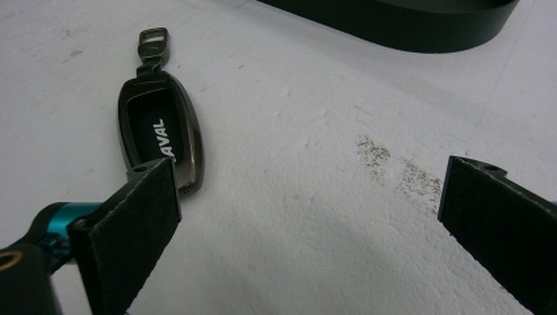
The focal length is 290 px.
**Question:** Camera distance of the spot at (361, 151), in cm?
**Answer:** 15.6 centimetres.

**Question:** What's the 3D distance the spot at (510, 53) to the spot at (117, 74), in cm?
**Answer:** 27.8 centimetres.

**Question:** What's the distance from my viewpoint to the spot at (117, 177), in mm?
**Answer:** 150 millimetres.

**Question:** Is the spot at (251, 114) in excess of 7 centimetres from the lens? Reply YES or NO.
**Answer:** YES.

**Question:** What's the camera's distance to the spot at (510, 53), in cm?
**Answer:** 20.2 centimetres.

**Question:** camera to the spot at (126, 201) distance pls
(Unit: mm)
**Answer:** 65 millimetres.

